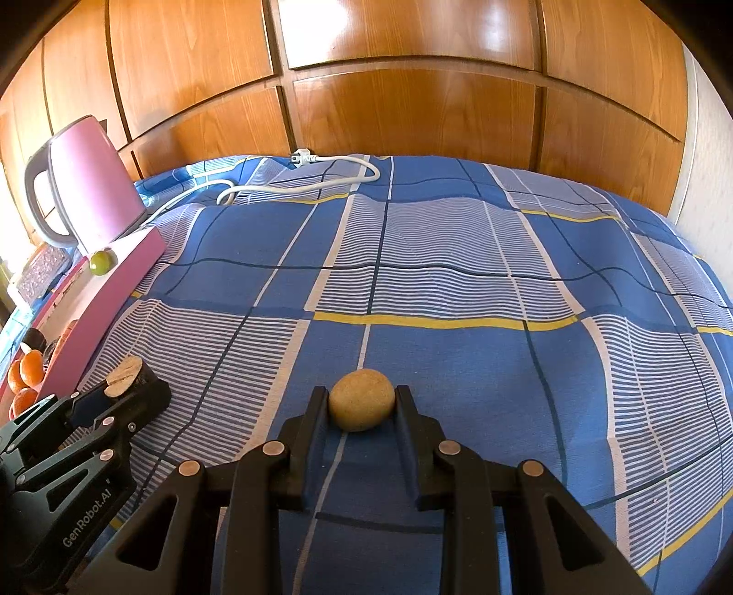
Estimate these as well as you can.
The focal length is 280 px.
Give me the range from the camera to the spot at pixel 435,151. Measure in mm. About 360mm.
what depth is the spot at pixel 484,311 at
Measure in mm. Close to 153mm.
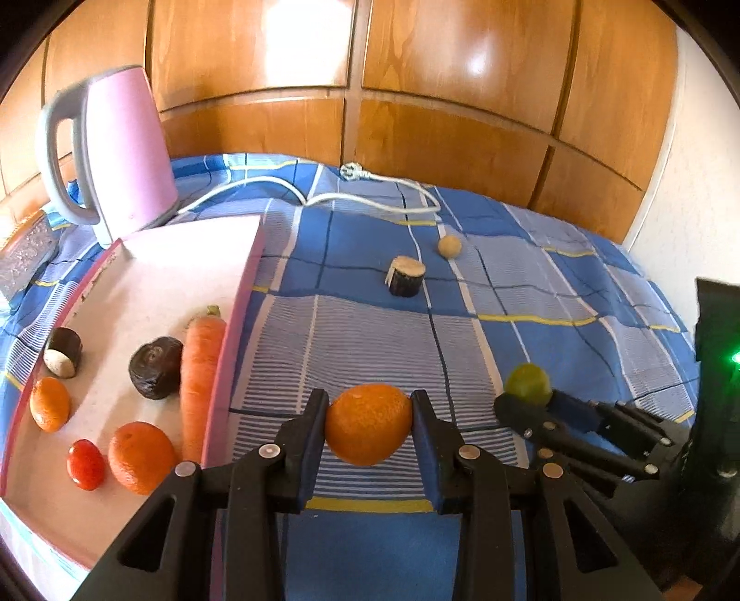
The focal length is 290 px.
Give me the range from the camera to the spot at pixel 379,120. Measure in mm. About 381mm.
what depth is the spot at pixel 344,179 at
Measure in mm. Close to 428mm.
